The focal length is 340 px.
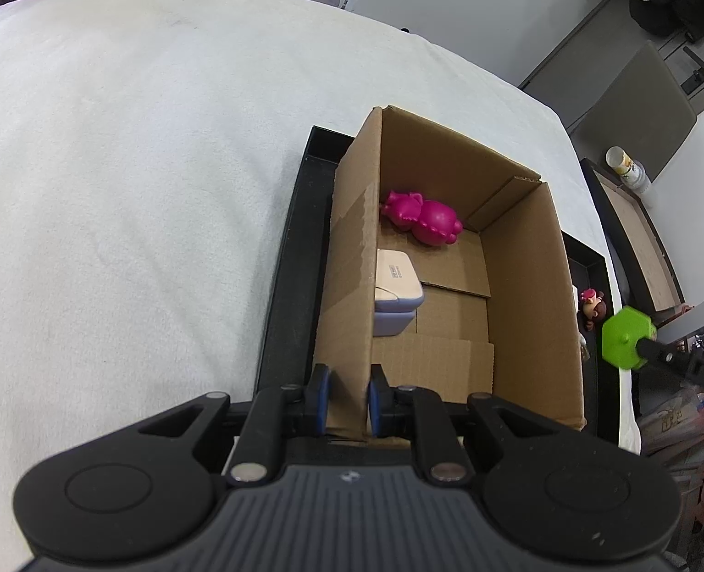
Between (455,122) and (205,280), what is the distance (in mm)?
369

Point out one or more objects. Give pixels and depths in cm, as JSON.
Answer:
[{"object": "black tray", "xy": [280, 278], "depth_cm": 23.6}, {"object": "open cardboard box", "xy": [528, 278], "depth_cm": 24.4}, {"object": "white cloth-covered table", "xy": [147, 191], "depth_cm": 22.3}]

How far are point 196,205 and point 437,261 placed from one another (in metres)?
0.197

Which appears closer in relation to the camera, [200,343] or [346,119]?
[200,343]

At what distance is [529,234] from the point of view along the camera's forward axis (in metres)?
0.249

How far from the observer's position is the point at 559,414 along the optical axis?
6.96 inches

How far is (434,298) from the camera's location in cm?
26.6

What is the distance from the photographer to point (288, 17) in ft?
1.249

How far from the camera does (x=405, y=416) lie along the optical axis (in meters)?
0.094

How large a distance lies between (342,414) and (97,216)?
0.224 meters

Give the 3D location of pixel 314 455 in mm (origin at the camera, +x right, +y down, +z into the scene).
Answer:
(-23, 103, 190)

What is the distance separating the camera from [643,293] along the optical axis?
1.473 ft

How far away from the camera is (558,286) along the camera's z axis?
0.215 m

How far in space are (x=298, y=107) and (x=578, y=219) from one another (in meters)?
0.429

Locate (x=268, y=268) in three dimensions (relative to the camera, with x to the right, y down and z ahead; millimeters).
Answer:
(-59, -12, 238)

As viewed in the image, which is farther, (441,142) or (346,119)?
(346,119)

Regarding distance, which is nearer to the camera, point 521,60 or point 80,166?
point 80,166

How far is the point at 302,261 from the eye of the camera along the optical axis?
0.247 metres
